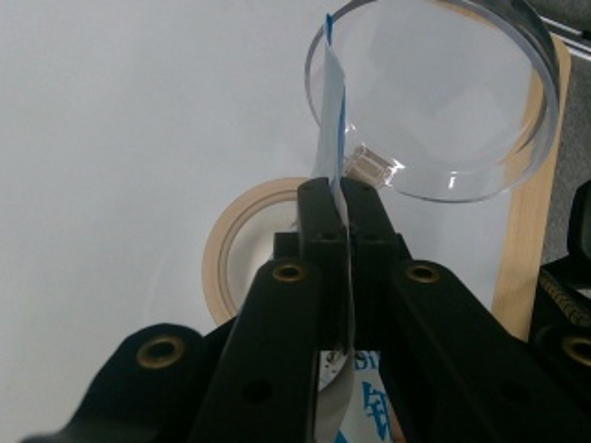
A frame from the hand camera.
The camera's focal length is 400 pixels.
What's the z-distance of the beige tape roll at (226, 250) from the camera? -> ~0.16 meters
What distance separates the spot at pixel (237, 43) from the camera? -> ~0.29 meters
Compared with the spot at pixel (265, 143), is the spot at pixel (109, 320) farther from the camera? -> no
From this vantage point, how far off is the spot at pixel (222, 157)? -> ~0.27 meters
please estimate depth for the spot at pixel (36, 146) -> ~0.25 meters
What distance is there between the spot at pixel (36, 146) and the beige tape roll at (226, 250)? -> ~0.17 meters
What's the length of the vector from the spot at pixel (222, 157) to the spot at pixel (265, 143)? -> ~0.03 meters
